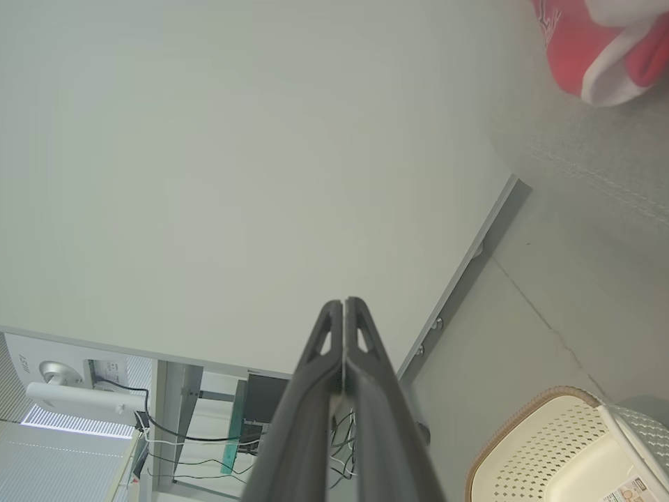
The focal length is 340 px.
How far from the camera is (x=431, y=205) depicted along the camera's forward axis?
2.457ft

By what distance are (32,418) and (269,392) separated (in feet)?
7.080

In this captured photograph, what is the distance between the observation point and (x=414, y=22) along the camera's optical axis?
0.595 m

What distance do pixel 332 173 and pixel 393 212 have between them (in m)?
0.157

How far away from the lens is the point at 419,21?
0.595 m

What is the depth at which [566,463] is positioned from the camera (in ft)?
1.548

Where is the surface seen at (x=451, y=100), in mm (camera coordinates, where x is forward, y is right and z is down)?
(655, 218, -279)

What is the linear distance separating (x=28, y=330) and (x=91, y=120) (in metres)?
0.562

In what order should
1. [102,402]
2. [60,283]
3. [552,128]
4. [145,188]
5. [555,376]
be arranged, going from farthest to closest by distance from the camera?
[102,402] → [60,283] → [145,188] → [555,376] → [552,128]

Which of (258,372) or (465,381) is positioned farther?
(258,372)

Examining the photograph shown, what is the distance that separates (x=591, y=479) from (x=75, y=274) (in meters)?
1.033

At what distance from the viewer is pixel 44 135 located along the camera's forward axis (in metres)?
0.621

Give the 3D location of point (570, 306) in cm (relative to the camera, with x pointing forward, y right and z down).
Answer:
(58.9, 42.1, 9.9)

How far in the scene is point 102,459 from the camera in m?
2.433

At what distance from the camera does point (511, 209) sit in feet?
2.671

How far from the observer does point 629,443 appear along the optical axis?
30.7 centimetres

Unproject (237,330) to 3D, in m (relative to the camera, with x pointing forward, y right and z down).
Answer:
(0.867, -0.248, 0.204)

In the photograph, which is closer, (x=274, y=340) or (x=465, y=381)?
(x=465, y=381)

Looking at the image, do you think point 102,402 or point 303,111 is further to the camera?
point 102,402

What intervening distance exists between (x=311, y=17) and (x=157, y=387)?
104.7 cm

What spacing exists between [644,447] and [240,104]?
28.94 inches

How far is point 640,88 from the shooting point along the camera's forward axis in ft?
0.594

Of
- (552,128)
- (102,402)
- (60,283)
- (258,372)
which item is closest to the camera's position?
(552,128)
